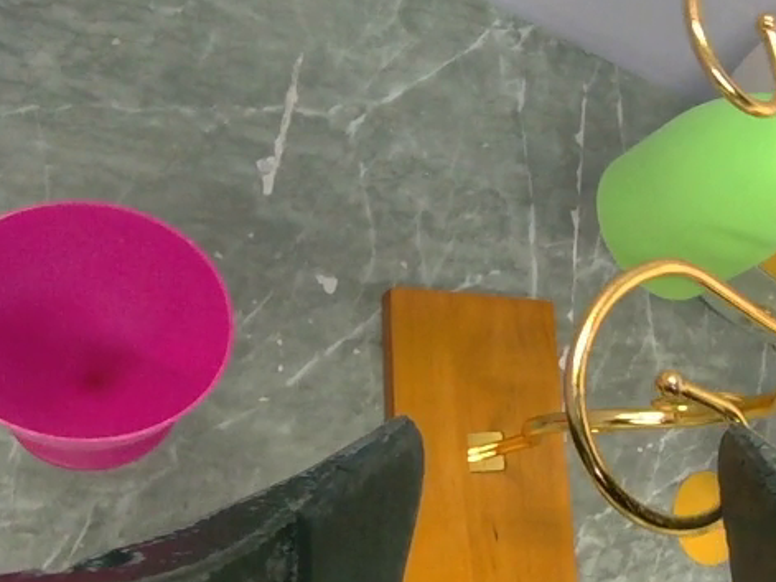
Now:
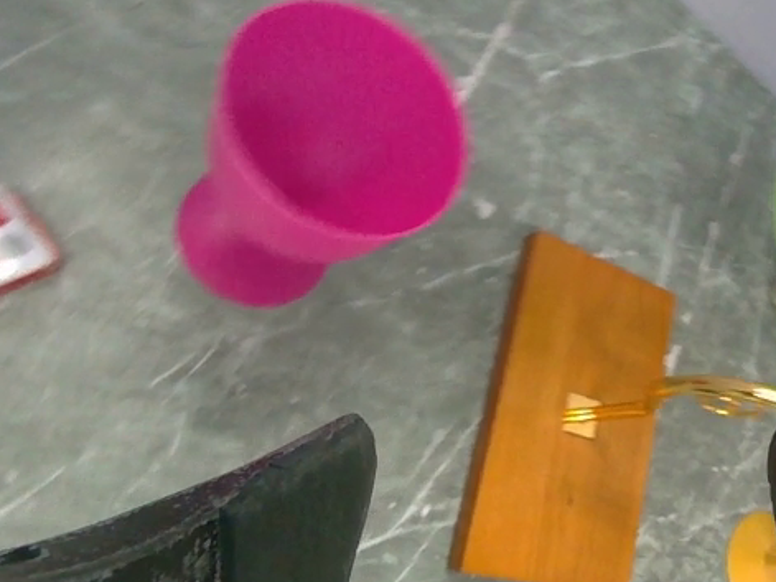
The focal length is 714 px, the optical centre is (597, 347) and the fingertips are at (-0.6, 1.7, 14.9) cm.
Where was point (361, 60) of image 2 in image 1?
[96, 242]
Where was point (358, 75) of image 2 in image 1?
[102, 252]
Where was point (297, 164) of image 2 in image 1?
[89, 338]
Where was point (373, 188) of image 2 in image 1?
[171, 341]
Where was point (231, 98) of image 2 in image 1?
out of view
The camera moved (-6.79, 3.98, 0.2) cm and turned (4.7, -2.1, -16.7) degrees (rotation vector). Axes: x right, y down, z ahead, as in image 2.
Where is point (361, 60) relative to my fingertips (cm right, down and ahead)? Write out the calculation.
Match in image 1: (96, 242)
Lens distortion: small
Corrected for the turn = (96, 242) rotated by (-4.7, 2.1, 16.7) degrees = (182, 172)
Shift in x = 182 - 361 = -179 px
Pixels from centre = 182 - 597 = -415 px
Depth = (focal length * move right - pixels from centre * move ahead) / shift = (714 * (-6.79) - (-415) * 0.2) / (-179) = (-4848.06 - (-83)) / (-179) = -4765.06 / (-179) = 26.6 cm
Right of the camera: about -8.9 cm
Down from the camera: about -10.8 cm
Offset = (right, down, depth) - fingertips = (-8.9, -10.8, 26.6) - (-0.6, 1.7, 14.9) = (-8.3, -12.5, 11.7) cm
Is that point where the fingertips would close? no
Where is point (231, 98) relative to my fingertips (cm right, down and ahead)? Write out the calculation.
Match in image 1: out of view, so can't triangulate
Estimated depth: about 22.9 cm
Right of the camera: about -11.9 cm
Down from the camera: about -8.1 cm
Offset = (right, down, depth) - fingertips = (-11.9, -8.1, 22.9) - (-0.6, 1.7, 14.9) = (-11.3, -9.8, 8.0) cm
Is that point where the fingertips would close? no
